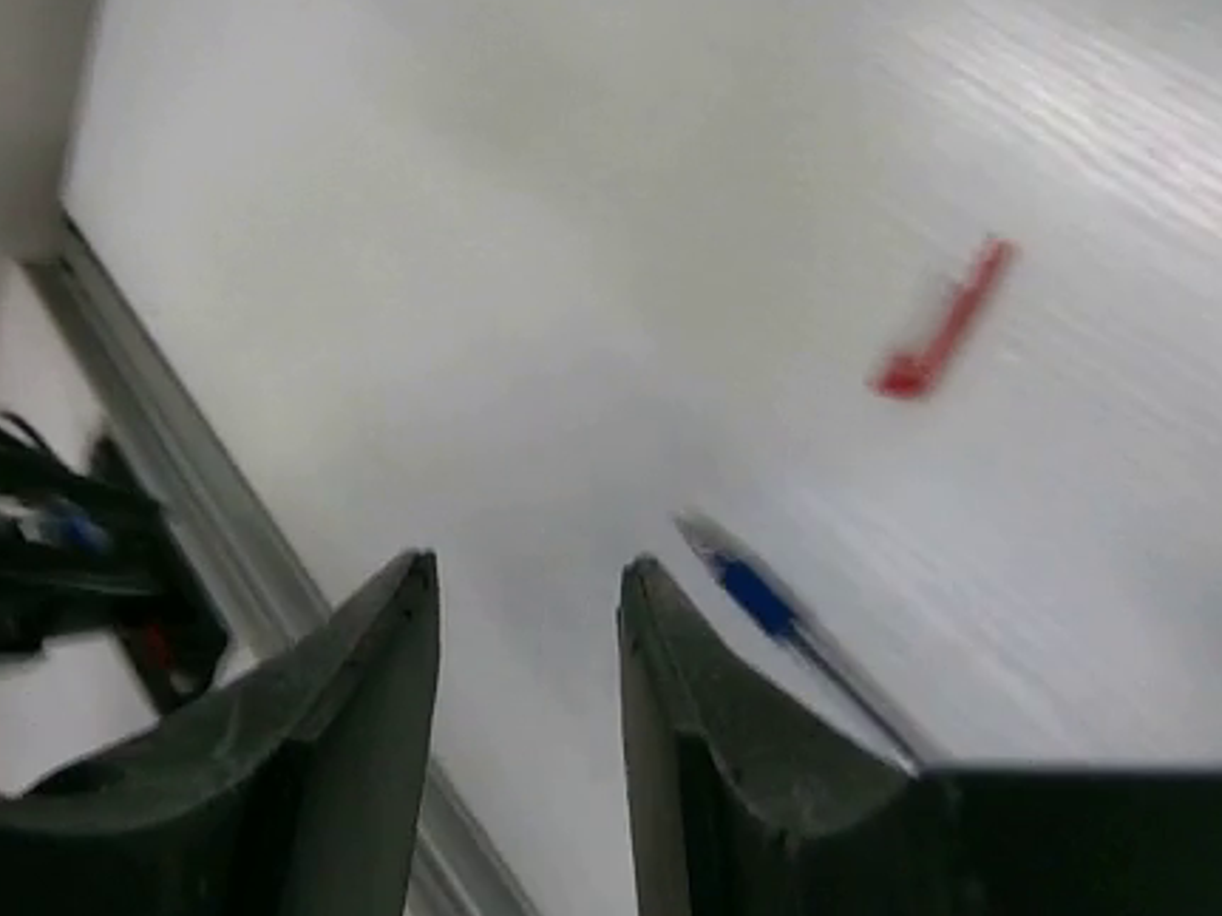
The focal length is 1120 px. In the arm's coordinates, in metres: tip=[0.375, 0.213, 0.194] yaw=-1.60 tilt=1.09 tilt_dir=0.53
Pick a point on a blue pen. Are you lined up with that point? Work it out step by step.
Blue pen: at (761, 596)
Spot straight below the gripper: (1065, 502)
Error right in the image ≈ -0.089 m
Error up in the image ≈ -0.034 m
Image right, in the arm's axes = (cos(yaw), sin(yaw)) = (cos(-1.60), sin(-1.60)) = (-0.029, -1.000)
Image up, in the arm's axes = (-sin(yaw), cos(yaw)) = (1.000, -0.029)
Move = error right · image right + error up · image up = -0.089 · (-0.029, -1.000) + (-0.034) · (1.000, -0.029) = (-0.031, 0.090) m
Goal = tip + move = (0.375, 0.213) + (-0.031, 0.090) = (0.344, 0.303) m
Distance to move = √((-0.031)² + 0.090²) = 0.095 m
Lined up (within 0.02 m)? 0.095 ≥ 0.02, so no
